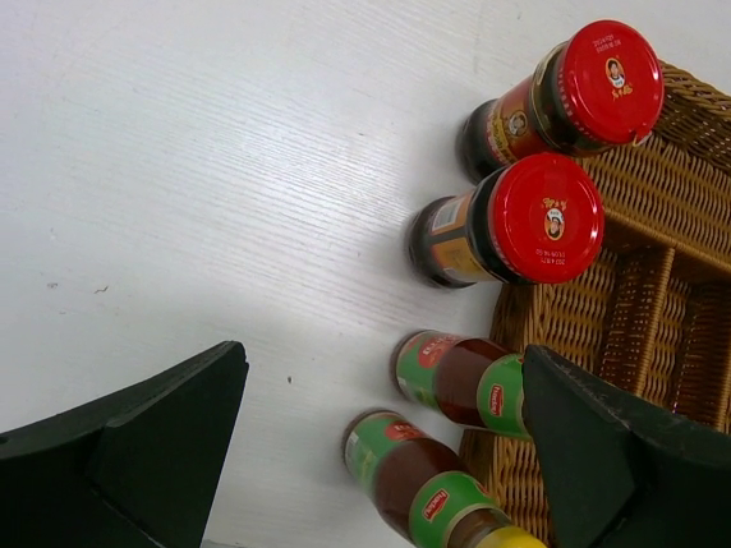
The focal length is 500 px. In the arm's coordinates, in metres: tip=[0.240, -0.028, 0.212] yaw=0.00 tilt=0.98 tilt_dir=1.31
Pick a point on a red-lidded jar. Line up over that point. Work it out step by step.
Red-lidded jar: at (592, 98)
Where the gripper would land: (286, 336)
Gap right in the picture ~ 0.135 m
Gap up in the picture ~ 0.125 m
Picture right, in the arm's axes = (cos(yaw), sin(yaw)) = (cos(0.00), sin(0.00)) = (1.000, 0.000)
Picture up, in the arm's axes = (-sin(yaw), cos(yaw)) = (0.000, 1.000)
Move = gap right * picture right + gap up * picture up = 0.135 * (1.000, 0.000) + 0.125 * (0.000, 1.000) = (0.135, 0.125) m
Target = tip + move = (0.240, -0.028) + (0.135, 0.125) = (0.375, 0.097) m
Length of the move = sqrt(0.135**2 + 0.125**2) = 0.184 m
Lined up to begin with (within 0.02 m)? 0.184 >= 0.02, so no
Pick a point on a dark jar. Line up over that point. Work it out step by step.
Dark jar: at (422, 488)
Where the gripper would land: (286, 336)
Gap right in the picture ~ 0.047 m
Gap up in the picture ~ -0.069 m
Picture right, in the arm's axes = (cos(yaw), sin(yaw)) = (cos(0.00), sin(0.00)) = (1.000, 0.000)
Picture up, in the arm's axes = (-sin(yaw), cos(yaw)) = (0.000, 1.000)
Move = gap right * picture right + gap up * picture up = 0.047 * (1.000, 0.000) + (-0.069) * (0.000, 1.000) = (0.047, -0.069) m
Target = tip + move = (0.240, -0.028) + (0.047, -0.069) = (0.287, -0.097) m
Length of the move = sqrt(0.047**2 + (-0.069)**2) = 0.083 m
Lined up to begin with (within 0.02 m)? 0.083 >= 0.02, so no
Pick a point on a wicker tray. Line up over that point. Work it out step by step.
Wicker tray: at (692, 313)
Where the gripper would land: (286, 336)
Gap right in the picture ~ 0.350 m
Gap up in the picture ~ 0.016 m
Picture right, in the arm's axes = (cos(yaw), sin(yaw)) = (cos(0.00), sin(0.00)) = (1.000, 0.000)
Picture up, in the arm's axes = (-sin(yaw), cos(yaw)) = (0.000, 1.000)
Move = gap right * picture right + gap up * picture up = 0.350 * (1.000, 0.000) + 0.016 * (0.000, 1.000) = (0.350, 0.016) m
Target = tip + move = (0.240, -0.028) + (0.350, 0.016) = (0.590, -0.012) m
Length of the move = sqrt(0.350**2 + 0.016**2) = 0.350 m
Lined up to begin with (within 0.02 m)? 0.350 >= 0.02, so no
